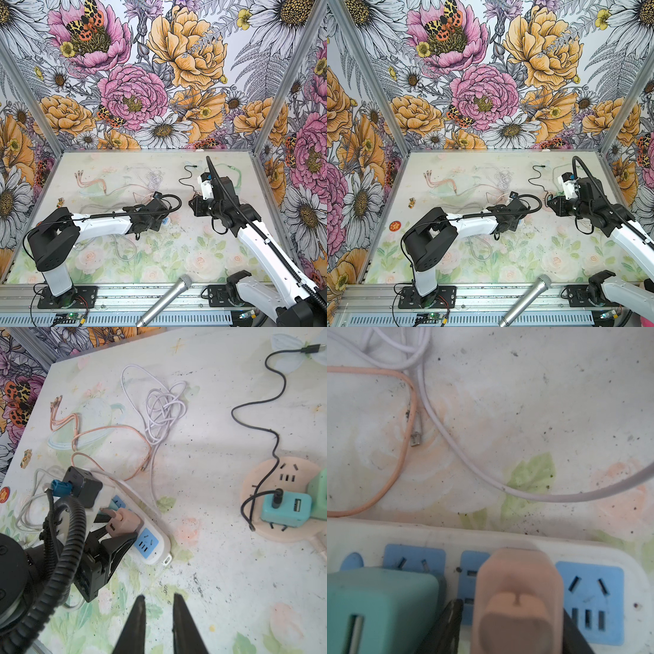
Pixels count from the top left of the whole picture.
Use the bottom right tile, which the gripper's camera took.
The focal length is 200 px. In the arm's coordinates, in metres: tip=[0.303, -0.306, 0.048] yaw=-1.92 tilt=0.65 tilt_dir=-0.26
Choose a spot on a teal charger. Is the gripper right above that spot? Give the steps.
Teal charger: pixel (355, 610)
Going straight down, the gripper lands at: (502, 614)
Gap right in the image ~ -0.042 m
Gap up in the image ~ 0.012 m
Image right, in the arm's axes = (cos(yaw), sin(yaw)) = (cos(-1.92), sin(-1.92)) = (-0.342, -0.940)
Image up, in the arm's axes = (-sin(yaw), cos(yaw)) = (0.940, -0.342)
Move = gap right * image right + gap up * image up = -0.042 * (-0.342, -0.940) + 0.012 * (0.940, -0.342) = (0.026, 0.035) m
New position = tip + move = (0.303, -0.306) + (0.026, 0.035) = (0.329, -0.271) m
Length of the move = sqrt(0.026**2 + 0.035**2) = 0.044 m
Lined up (within 0.02 m)? 0.044 >= 0.02, so no
